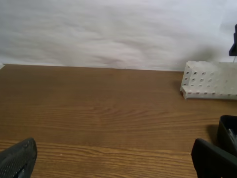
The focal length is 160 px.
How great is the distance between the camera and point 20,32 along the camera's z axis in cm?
59.2

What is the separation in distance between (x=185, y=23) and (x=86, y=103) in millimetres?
424

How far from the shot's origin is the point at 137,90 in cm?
49.4

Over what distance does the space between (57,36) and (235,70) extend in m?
0.579

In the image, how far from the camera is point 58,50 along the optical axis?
0.617 metres

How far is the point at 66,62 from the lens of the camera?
0.641 meters

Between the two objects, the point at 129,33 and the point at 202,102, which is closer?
the point at 202,102

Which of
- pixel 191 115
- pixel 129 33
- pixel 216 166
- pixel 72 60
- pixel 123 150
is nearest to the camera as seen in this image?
pixel 216 166

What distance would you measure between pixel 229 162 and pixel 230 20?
621 mm

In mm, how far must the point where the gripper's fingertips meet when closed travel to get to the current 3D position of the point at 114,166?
204

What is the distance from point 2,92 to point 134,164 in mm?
440

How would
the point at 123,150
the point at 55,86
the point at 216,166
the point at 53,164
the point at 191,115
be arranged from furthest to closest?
the point at 55,86 → the point at 191,115 → the point at 123,150 → the point at 53,164 → the point at 216,166

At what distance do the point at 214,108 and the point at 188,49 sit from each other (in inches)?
9.89

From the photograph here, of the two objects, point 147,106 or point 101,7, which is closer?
point 147,106

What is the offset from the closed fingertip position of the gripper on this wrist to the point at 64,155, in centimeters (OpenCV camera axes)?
(-9.6, 8.7, 19.2)

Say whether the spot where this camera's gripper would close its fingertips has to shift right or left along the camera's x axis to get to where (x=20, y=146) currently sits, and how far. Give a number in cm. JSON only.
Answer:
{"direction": "left", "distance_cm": 4.8}

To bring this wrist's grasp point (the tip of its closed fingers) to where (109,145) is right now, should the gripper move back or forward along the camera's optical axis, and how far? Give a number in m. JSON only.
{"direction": "forward", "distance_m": 0.216}

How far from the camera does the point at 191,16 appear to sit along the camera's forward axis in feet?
1.752

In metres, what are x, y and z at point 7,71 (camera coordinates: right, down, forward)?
(-0.423, -0.067, 0.593)

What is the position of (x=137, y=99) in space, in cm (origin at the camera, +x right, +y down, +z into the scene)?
(5.5, 3.0, 45.3)

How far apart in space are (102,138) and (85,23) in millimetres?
416

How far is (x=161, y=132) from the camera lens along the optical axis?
0.347m

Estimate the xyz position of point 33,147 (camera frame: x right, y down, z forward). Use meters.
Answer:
(-0.051, 0.035, 0.093)

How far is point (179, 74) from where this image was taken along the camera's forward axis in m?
0.600

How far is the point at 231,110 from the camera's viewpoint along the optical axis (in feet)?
1.383

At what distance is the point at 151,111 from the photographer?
40.6 centimetres

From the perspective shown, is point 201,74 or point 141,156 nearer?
point 141,156
